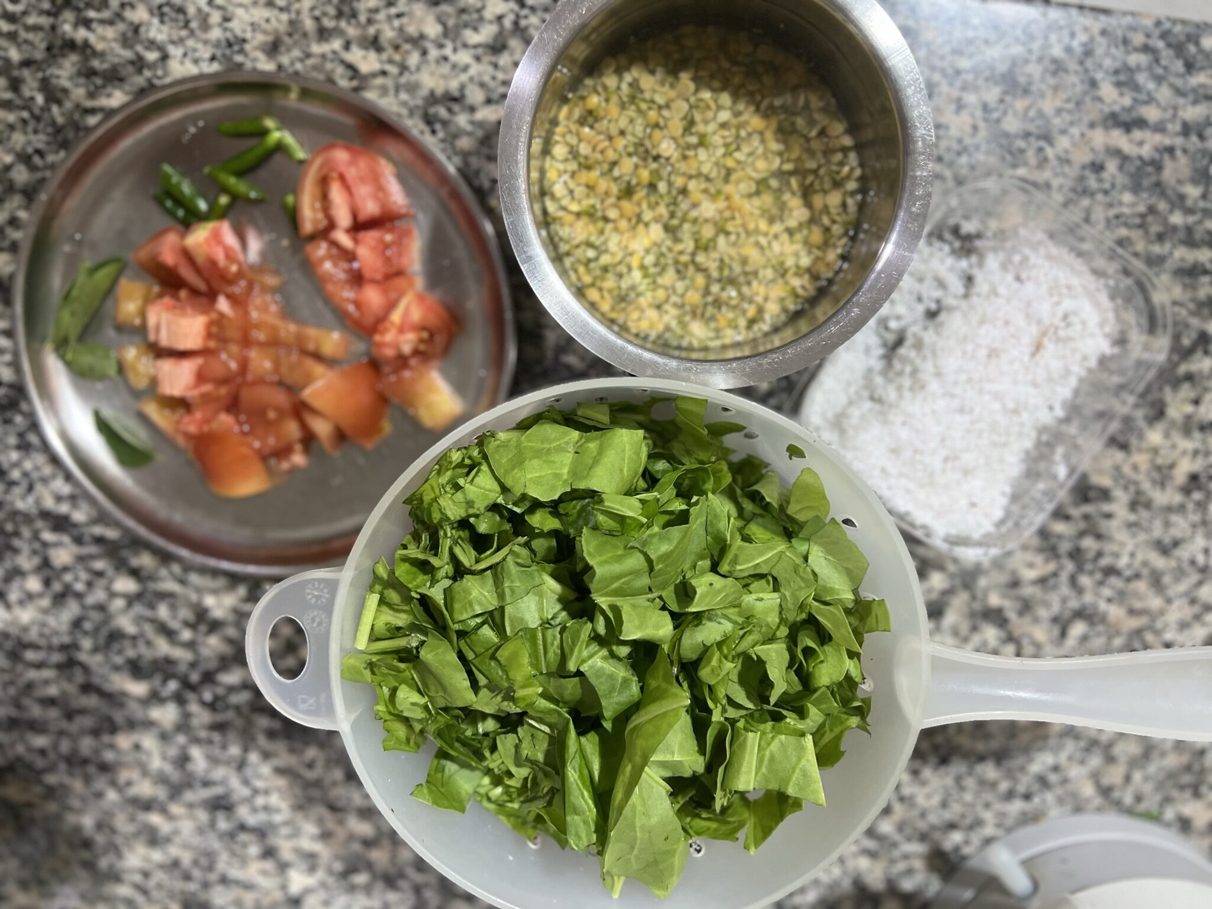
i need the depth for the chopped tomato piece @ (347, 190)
Close to 52.5 cm.
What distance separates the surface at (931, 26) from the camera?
About 53.4 cm.
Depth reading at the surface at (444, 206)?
The surface at (444, 206) sits about 53.4 cm away.
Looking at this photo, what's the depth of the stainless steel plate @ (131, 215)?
The stainless steel plate @ (131, 215) sits about 53.9 cm away.
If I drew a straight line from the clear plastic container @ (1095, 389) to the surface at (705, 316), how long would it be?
Around 18.6 cm, point to point.
